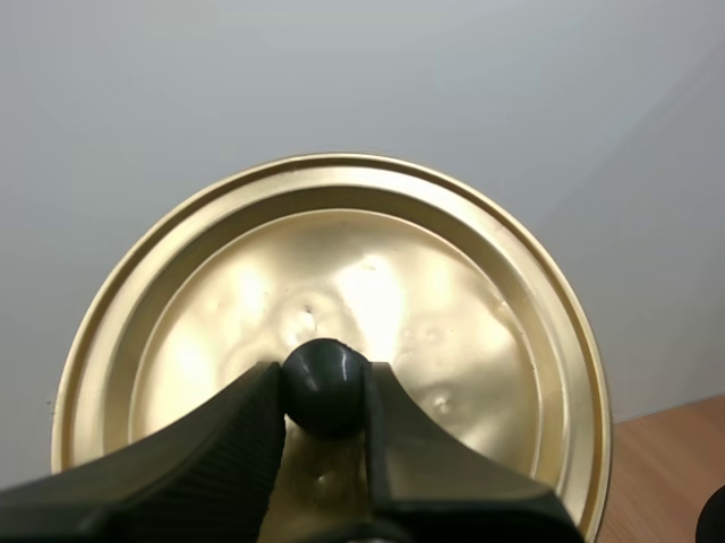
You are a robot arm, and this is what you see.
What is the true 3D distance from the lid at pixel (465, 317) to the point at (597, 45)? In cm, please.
About 39.8 centimetres.

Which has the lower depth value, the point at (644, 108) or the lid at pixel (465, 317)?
The lid at pixel (465, 317).

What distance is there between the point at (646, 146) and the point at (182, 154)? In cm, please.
About 47.3 centimetres.

